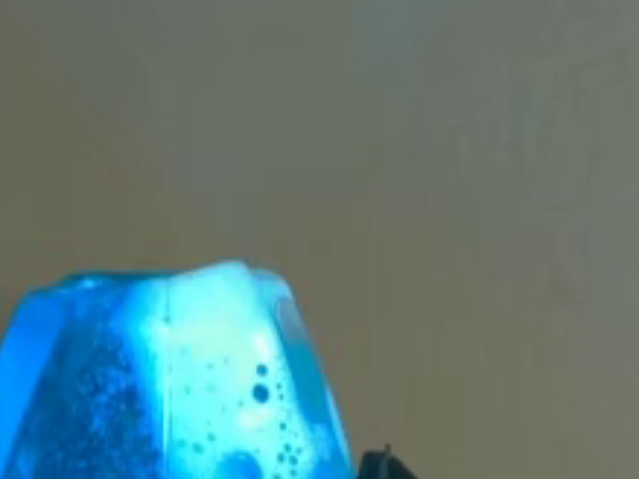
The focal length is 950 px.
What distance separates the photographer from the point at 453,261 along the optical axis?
0.28m

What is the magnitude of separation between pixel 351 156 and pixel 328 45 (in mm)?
35

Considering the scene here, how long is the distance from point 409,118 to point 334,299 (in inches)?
2.71

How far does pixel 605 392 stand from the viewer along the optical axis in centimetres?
33.0

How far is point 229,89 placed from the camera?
0.731 ft

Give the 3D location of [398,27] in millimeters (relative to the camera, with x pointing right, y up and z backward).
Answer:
(17, 48, -216)

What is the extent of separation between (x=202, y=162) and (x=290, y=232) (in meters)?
0.04

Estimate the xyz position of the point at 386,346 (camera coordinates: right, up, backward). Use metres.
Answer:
(0.019, -0.032, -0.301)

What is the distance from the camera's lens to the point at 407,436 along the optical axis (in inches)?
13.37

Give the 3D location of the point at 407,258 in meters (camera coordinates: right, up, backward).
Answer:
(0.023, -0.005, -0.273)

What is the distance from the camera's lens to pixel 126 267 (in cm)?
26.3

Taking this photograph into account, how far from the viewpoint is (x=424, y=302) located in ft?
0.94

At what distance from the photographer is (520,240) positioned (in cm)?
27.3

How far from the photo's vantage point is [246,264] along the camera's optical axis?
26.8 centimetres

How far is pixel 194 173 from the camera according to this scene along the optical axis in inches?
9.49

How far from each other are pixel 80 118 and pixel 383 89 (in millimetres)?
73

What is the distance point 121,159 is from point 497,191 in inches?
3.87
